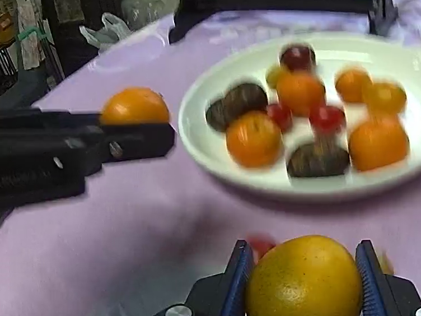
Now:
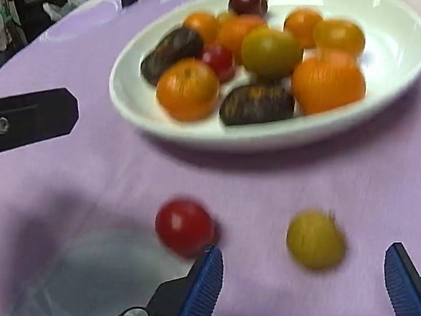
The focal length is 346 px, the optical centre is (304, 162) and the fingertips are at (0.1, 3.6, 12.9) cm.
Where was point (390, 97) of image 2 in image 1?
out of view
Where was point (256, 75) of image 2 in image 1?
[316, 132]
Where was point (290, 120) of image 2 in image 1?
[349, 175]
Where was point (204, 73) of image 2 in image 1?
[270, 127]
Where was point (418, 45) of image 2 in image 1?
out of view
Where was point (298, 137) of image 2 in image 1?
[357, 190]
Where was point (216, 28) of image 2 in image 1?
[275, 83]
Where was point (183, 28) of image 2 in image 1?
[249, 83]
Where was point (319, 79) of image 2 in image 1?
[373, 141]
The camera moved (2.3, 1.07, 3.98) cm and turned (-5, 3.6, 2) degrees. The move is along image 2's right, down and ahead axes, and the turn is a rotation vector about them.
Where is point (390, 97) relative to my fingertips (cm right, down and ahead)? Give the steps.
Match in image 1: out of view, so can't triangulate
Estimated depth ≈ 18.9 cm
Right of the camera ≈ 4.9 cm
Down from the camera ≈ -3.7 cm
Offset = (right, down, depth) - fingertips = (4.9, -3.7, 18.9) - (0.1, 3.6, 12.9) = (4.8, -7.3, 6.0) cm
Between the fingers? no
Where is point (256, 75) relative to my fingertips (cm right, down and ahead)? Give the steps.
Match in image 1: (316, 132)
Lens distortion: small
Corrected for the turn = (316, 132) rotated by (5, -3.6, -2) degrees = (293, 101)
Shift in x = 293 - 256 = 37 px
Pixels from centre = 293 - 304 = -11 px
Depth = (focal length × move right - pixels from centre × move ahead) / shift = (346 × 2.3 - (-11) × 3.98) / 37 = (795.8 - (-43.78)) / 37 = 839.58 / 37 = 22.7 cm
Right of the camera ≈ -3.3 cm
Down from the camera ≈ -5.9 cm
Offset = (right, down, depth) - fingertips = (-3.3, -5.9, 22.7) - (0.1, 3.6, 12.9) = (-3.4, -9.5, 9.8) cm
Between the fingers? no
